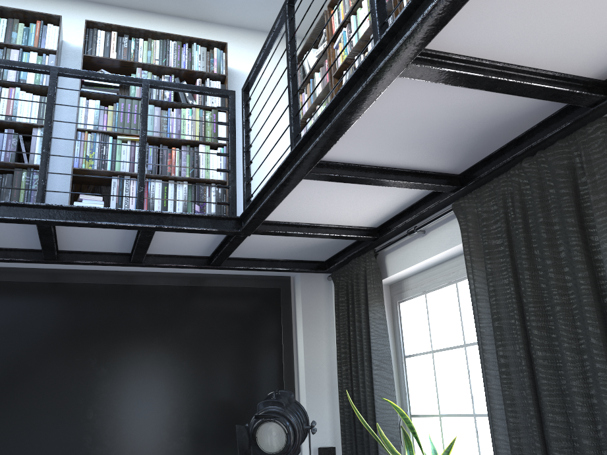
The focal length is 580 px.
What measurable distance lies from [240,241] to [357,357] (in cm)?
105

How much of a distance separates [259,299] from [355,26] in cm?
205

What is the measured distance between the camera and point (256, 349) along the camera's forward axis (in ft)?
13.9

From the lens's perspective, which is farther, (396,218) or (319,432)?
(319,432)

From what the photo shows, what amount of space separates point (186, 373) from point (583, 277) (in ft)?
9.13

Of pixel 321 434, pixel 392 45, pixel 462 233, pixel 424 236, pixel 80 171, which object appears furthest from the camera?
pixel 321 434

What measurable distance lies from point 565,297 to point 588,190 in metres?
0.40

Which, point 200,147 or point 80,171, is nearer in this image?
point 80,171

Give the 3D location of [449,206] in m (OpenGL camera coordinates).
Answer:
(0.76, 0.11, -3.05)

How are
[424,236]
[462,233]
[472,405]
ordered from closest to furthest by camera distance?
[462,233]
[472,405]
[424,236]

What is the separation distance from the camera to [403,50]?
1.67 meters

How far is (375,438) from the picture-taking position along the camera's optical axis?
10.4 ft

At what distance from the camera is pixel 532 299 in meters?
2.28

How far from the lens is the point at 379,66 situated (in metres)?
1.75

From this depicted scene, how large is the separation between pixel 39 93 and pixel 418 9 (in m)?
3.15

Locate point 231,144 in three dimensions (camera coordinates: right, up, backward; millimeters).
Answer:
(-431, 499, -3483)

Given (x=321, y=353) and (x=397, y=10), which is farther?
(x=321, y=353)

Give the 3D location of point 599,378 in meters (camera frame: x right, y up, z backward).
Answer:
(0.97, -0.49, -1.94)

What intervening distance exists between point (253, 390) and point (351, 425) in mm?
793

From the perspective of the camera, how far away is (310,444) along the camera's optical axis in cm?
327

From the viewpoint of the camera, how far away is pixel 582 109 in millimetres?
2172

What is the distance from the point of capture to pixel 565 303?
84.0 inches

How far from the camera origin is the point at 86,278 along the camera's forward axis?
397cm
